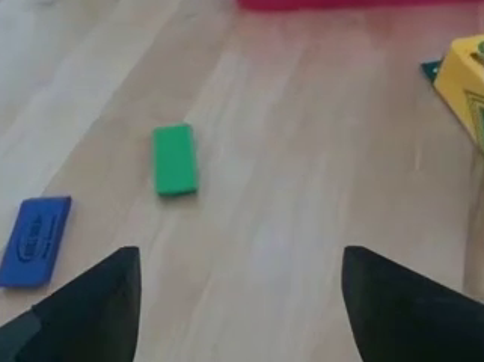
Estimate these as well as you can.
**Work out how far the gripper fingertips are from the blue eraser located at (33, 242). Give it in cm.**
12.8 centimetres

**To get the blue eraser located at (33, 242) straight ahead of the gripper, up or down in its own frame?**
down

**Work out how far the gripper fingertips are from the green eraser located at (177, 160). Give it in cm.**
12.8 centimetres

